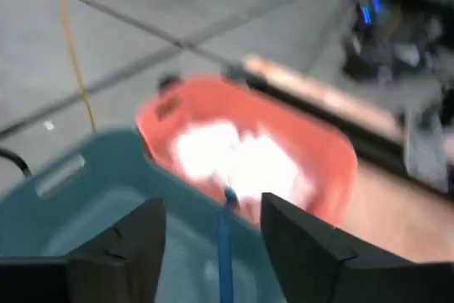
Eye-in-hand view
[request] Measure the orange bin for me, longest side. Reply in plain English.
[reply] Estimated 20.6 centimetres.
